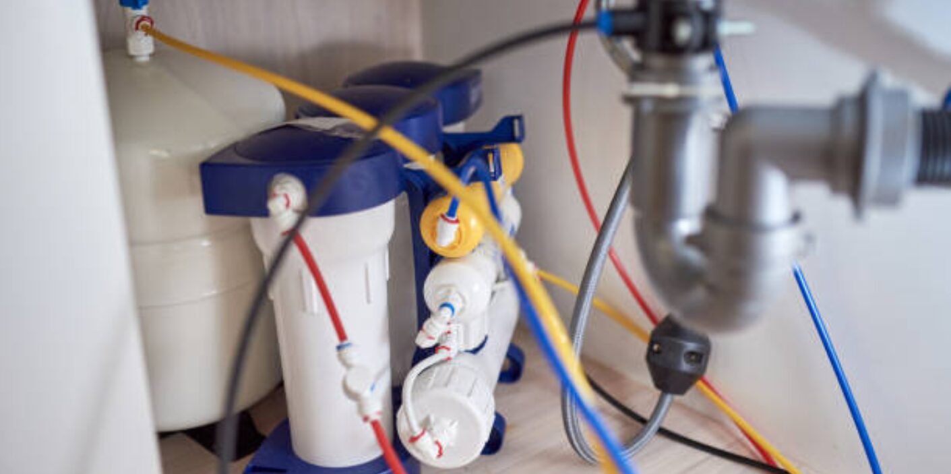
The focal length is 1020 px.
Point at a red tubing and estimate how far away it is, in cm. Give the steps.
Pixel: (321, 286)
Edges: (296, 233), (345, 341)
Size in the image = √((345 − 296)² + (341 − 233)²) = 119 px
Real size ≈ 11.5 cm
Depth = focal length × real size / size in the image = 1020 × 11.5 / 119 = 98.6 cm
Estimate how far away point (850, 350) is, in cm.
113.5
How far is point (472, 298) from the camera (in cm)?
114.5
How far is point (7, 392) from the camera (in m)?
0.92
